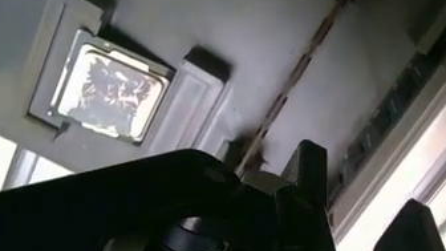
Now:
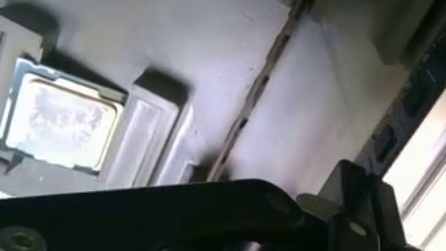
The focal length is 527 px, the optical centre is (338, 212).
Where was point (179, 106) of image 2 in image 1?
[223, 83]
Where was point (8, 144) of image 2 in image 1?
[60, 110]
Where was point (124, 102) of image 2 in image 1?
[170, 77]
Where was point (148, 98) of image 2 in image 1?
[195, 73]
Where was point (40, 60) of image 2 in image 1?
[97, 33]
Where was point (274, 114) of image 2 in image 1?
[312, 95]
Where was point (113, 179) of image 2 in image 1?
[153, 150]
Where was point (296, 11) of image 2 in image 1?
out of view
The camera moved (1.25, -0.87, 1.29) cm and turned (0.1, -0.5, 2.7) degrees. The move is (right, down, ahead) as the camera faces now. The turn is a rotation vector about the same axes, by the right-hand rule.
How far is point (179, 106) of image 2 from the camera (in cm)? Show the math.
Same point in image 1: (223, 83)
Lens distortion: small
With the camera's turn undone = (223, 83) rotated by (-0.1, 0.5, -2.7) degrees = (222, 90)
Parallax in x = 222 - 179 = 43 px
Pixels from centre = 222 - 338 = -116 px
Depth = (focal length * move right - pixels from centre * move ahead) / parallax = (527 * 1.25 - (-116) * 1.29) / 43 = (658.75 - (-149.64)) / 43 = 808.39 / 43 = 18.8 cm
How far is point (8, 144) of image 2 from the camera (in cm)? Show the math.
Same point in image 1: (60, 110)
Lens distortion: small
With the camera's turn undone = (60, 110) rotated by (-0.1, 0.5, -2.7) degrees = (61, 124)
Parallax in x = 61 - 8 = 53 px
Pixels from centre = 61 - 338 = -277 px
Depth = (focal length * move right - pixels from centre * move ahead) / parallax = (527 * 1.25 - (-277) * 1.29) / 53 = (658.75 - (-357.33)) / 53 = 1016.08 / 53 = 19.2 cm
